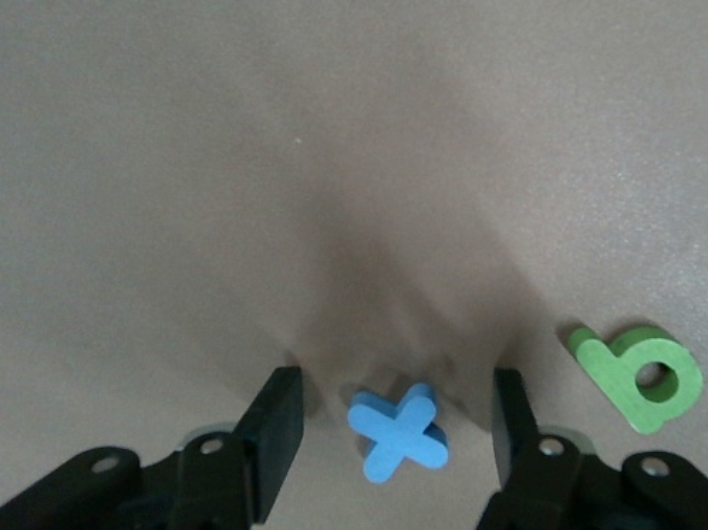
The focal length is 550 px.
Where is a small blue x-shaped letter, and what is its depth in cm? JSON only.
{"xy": [401, 429], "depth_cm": 14.5}
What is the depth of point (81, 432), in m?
0.158
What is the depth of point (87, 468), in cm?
10.4
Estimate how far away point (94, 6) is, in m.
0.137
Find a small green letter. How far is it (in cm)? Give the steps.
Location: (613, 365)
Edge pixels: (605, 392), (672, 337)
Apparent span = √((672 - 605)² + (392 - 337)²) = 87 px
True span ≈ 2.2 cm
Depth = focal length · true span / apparent span = 550 · 2.2 / 87 = 13.9 cm
